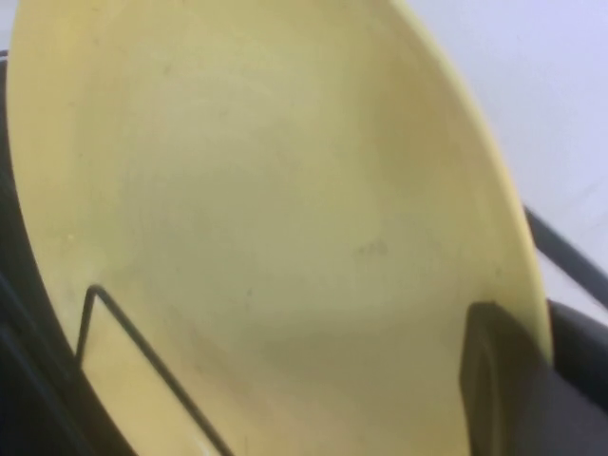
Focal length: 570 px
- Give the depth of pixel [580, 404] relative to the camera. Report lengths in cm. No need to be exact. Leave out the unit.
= 8
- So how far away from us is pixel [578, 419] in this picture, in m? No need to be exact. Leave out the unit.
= 0.07
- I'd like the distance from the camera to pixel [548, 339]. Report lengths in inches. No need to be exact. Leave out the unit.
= 4
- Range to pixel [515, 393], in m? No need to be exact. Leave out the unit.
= 0.08
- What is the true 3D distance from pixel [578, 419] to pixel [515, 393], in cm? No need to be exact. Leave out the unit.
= 1
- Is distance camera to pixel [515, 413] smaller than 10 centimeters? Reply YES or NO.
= YES.
